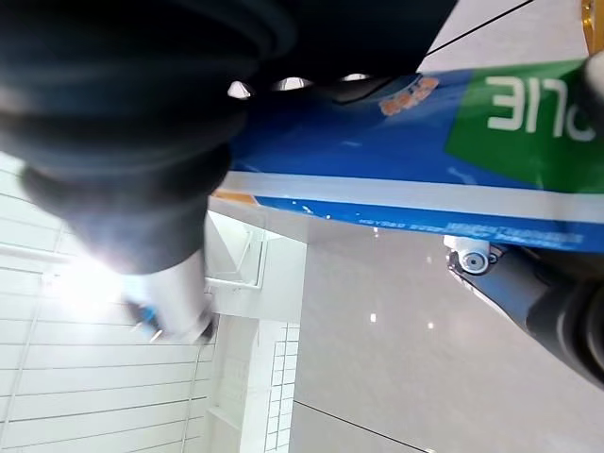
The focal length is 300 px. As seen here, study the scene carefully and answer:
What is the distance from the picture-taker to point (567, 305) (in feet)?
0.80

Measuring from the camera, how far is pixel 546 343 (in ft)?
0.88

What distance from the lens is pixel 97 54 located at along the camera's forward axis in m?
0.06

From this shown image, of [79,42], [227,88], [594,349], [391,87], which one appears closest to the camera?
[79,42]

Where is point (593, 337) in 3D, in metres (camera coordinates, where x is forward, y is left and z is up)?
(0.229, -0.239, -0.076)

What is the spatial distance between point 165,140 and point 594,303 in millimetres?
321

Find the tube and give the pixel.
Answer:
[425,161]

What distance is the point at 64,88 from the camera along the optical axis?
3.48 inches

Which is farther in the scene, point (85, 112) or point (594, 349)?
point (594, 349)

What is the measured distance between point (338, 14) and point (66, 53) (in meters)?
0.08

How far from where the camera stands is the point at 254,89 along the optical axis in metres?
0.15

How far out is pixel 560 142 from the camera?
0.11 m

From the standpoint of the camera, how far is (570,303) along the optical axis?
0.24 meters

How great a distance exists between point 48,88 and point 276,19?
0.227ft

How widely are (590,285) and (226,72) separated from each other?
12.65 inches

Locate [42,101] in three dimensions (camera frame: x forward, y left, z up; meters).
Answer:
(0.091, 0.075, 0.042)

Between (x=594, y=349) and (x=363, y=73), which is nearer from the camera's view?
(x=363, y=73)

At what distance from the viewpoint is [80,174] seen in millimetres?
83
